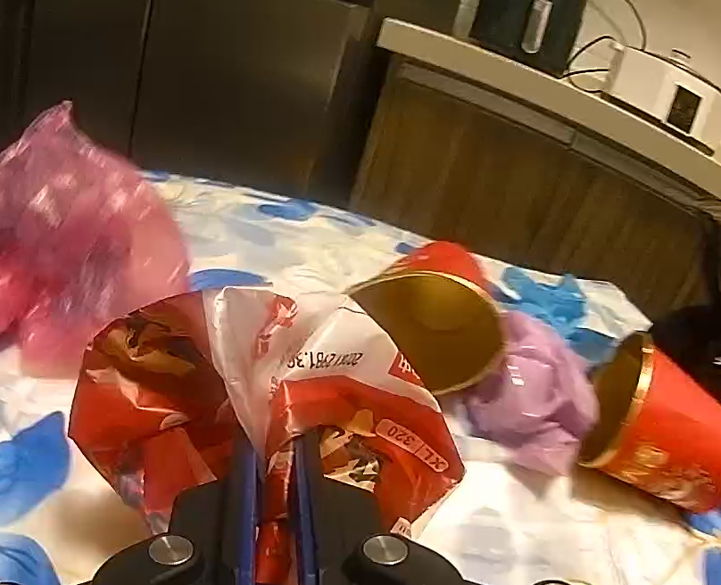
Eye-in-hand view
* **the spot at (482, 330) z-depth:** 23.9 cm
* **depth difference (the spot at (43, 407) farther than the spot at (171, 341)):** 5.4 cm
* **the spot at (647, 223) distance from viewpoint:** 79.6 cm
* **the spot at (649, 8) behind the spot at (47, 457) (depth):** 93.1 cm
